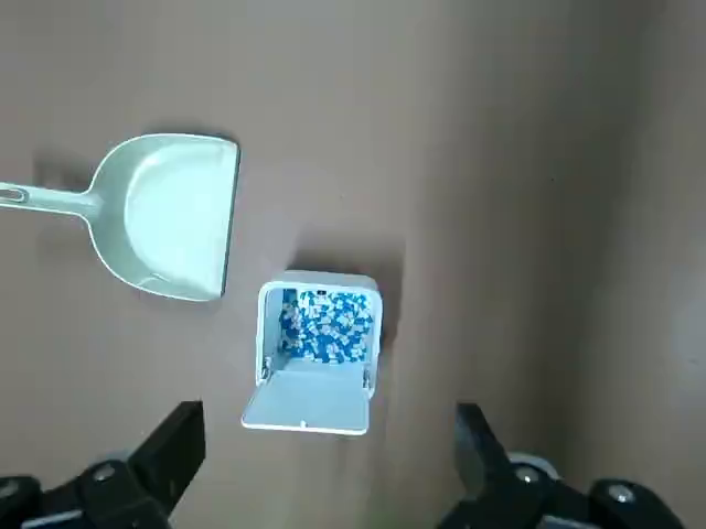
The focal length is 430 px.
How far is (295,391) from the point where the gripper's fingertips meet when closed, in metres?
0.36

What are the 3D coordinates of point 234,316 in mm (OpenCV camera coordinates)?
(-180, 69, 639)

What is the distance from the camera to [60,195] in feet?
1.83

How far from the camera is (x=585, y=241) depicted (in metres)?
0.61

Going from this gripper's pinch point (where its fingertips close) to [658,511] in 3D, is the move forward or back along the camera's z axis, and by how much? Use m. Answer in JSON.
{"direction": "back", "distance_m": 0.073}

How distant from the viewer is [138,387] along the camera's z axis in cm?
66.0

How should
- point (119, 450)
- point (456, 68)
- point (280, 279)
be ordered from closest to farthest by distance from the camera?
point (280, 279) < point (456, 68) < point (119, 450)

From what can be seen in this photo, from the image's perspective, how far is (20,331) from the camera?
651 mm

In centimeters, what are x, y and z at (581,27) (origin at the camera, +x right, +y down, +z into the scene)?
(30.1, -32.4, 56.3)

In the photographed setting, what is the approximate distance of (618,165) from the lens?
591 mm

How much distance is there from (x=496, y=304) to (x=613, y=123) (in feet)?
0.97

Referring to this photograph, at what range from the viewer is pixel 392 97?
1.913 feet

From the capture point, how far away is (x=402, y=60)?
0.57 m

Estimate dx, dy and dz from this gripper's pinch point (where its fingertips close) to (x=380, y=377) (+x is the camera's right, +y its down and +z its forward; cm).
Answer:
(4.6, 11.1, 49.2)

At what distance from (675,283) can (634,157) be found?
195 millimetres

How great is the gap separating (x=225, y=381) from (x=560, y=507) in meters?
0.63

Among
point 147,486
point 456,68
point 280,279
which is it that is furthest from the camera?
point 456,68

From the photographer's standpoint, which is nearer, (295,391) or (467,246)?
(295,391)

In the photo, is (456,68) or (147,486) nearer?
(147,486)

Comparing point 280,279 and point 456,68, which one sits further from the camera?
point 456,68

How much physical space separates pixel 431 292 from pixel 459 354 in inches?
4.10

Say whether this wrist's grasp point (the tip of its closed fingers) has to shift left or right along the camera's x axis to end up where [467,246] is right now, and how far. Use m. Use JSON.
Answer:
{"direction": "right", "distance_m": 0.169}

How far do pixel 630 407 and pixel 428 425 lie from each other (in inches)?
12.13

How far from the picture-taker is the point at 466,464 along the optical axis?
0.401 ft

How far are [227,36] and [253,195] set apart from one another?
0.21 metres

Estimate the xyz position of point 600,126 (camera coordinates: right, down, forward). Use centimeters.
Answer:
(33.7, -19.9, 58.3)

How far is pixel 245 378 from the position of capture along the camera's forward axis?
65.4cm
